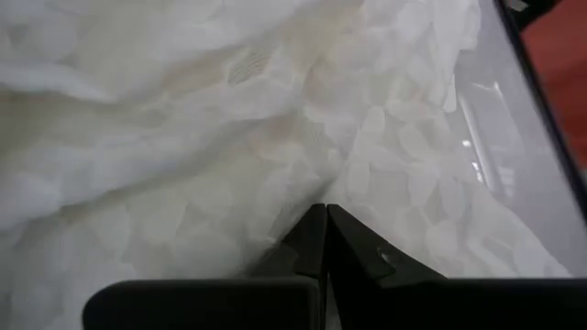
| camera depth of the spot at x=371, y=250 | 2.7 inches |
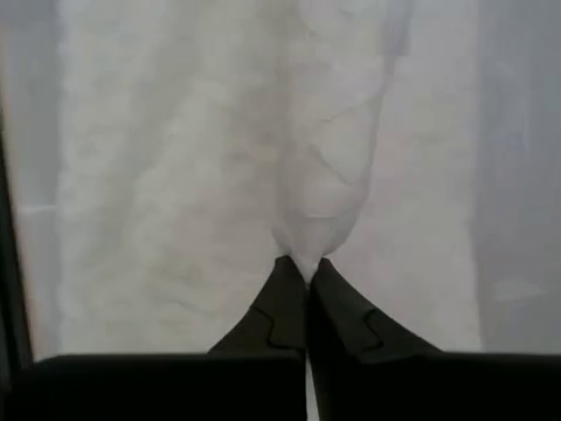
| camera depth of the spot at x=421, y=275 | 7.2 inches |
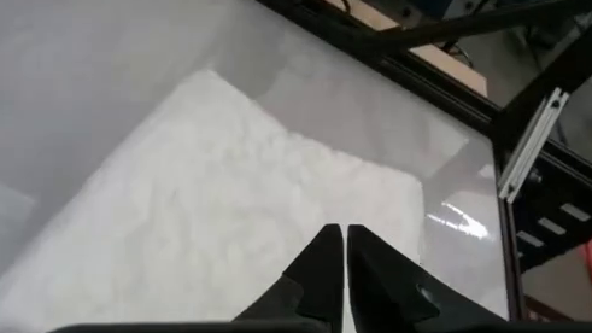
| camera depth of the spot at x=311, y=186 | 14.2 inches |
